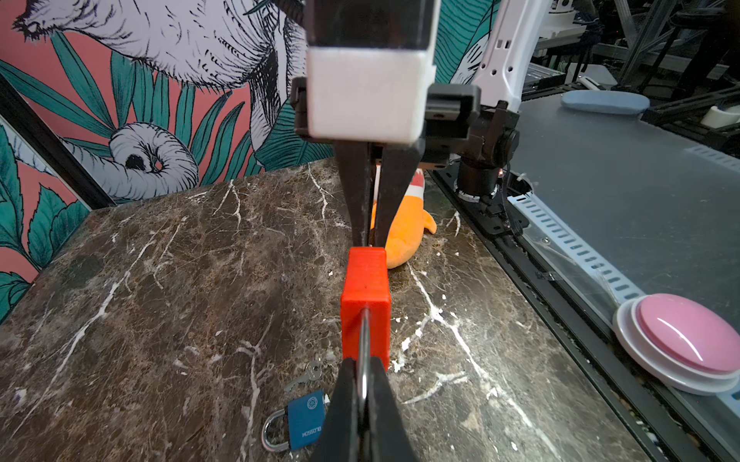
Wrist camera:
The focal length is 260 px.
The point at column 138, row 20 or the point at column 138, row 153, farther from camera? -> the point at column 138, row 153
Tell me if the point at column 442, row 412 is farther away than the point at column 247, row 128. -> no
